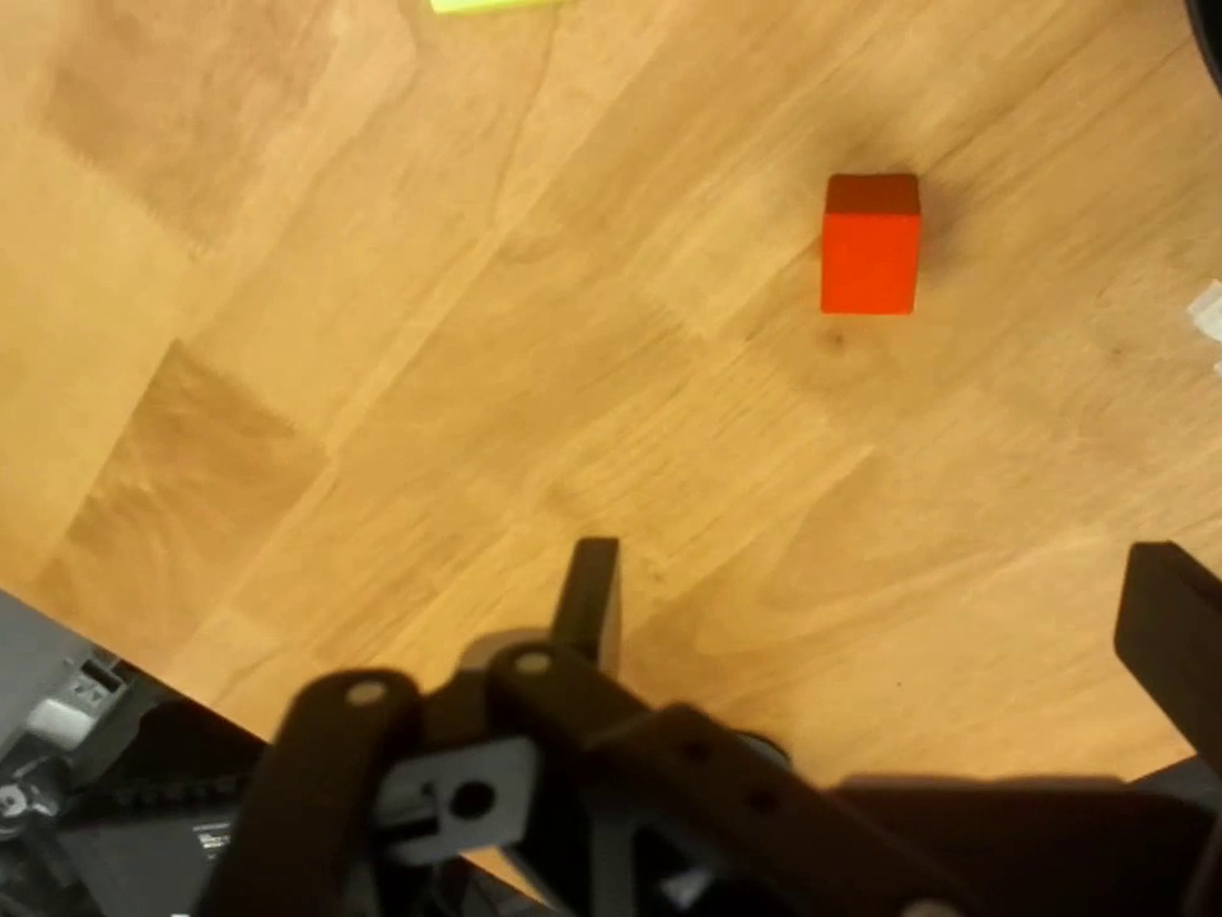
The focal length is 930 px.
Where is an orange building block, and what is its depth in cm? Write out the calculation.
Location: (872, 201)
Opposite edges: (870, 314), (872, 176)
Apparent span = sqrt((872 - 870)^2 + (314 - 176)^2) = 138 px
Real span: about 4.2 cm
Distance = focal length * real span / apparent span = 930 * 4.2 / 138 = 28.3 cm
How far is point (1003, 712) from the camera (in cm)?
43.0
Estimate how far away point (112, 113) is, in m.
0.33
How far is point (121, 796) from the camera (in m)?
1.63
